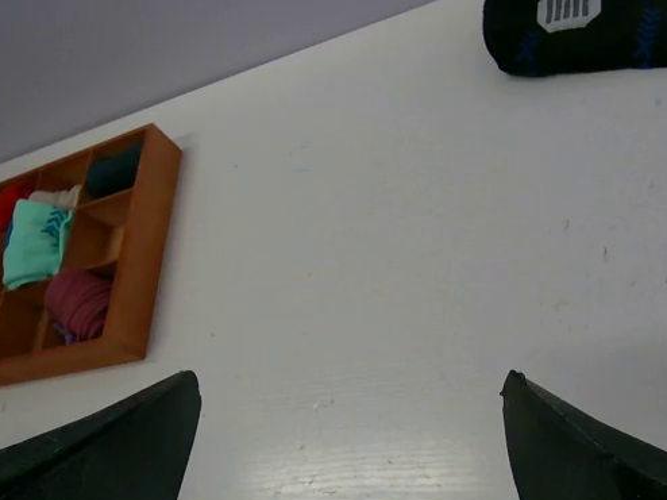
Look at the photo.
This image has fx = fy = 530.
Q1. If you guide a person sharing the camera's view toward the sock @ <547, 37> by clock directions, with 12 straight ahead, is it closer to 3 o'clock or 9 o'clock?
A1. 3 o'clock

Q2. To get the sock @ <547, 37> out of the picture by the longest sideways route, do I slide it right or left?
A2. Left

